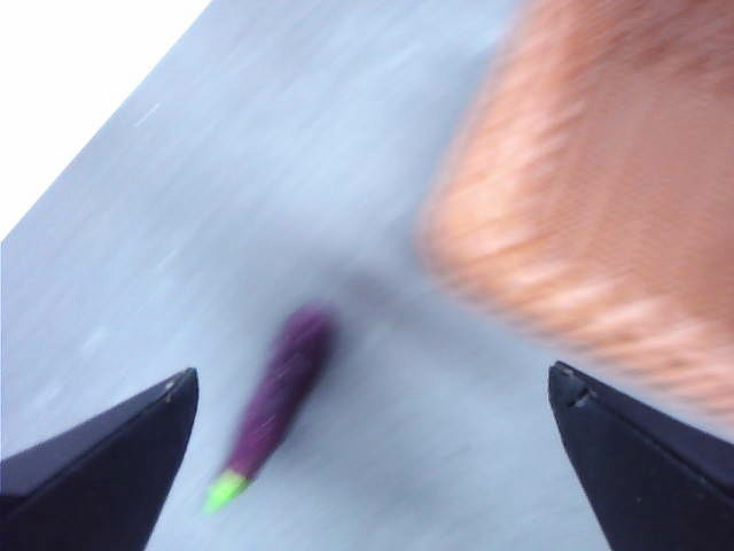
tool tip to the eggplant:
27.5 centimetres
